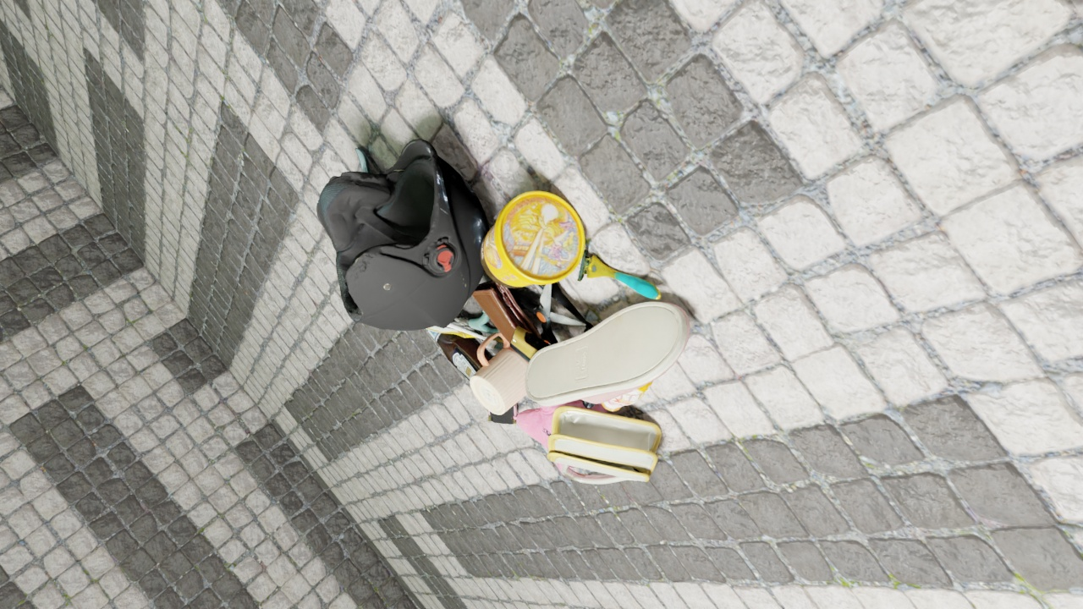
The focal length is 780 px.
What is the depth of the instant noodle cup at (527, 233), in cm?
101.8
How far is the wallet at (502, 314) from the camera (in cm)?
118.3
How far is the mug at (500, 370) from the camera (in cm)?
125.6
